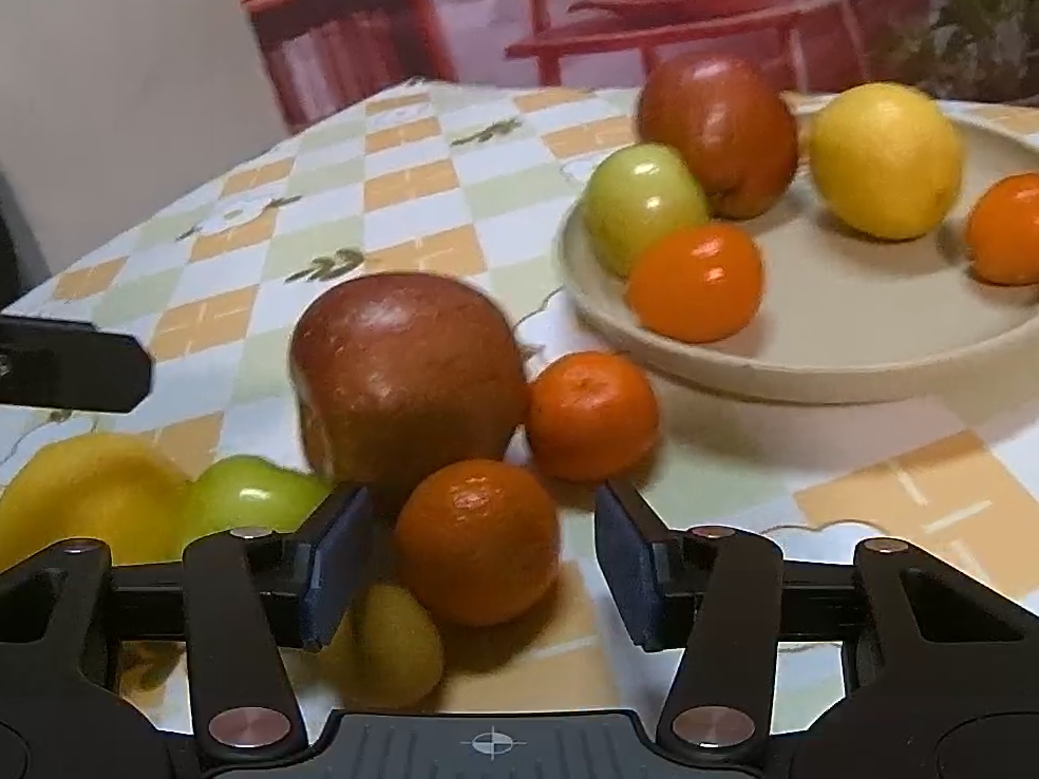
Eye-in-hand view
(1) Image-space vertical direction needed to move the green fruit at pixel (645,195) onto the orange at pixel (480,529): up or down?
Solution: down
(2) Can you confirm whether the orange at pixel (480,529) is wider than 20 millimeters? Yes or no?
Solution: Yes
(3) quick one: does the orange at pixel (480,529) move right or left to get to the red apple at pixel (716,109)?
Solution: right
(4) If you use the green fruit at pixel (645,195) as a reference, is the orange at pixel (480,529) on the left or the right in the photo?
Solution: left
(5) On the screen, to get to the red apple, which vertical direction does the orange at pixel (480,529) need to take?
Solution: up
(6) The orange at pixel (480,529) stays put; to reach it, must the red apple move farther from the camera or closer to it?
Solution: closer
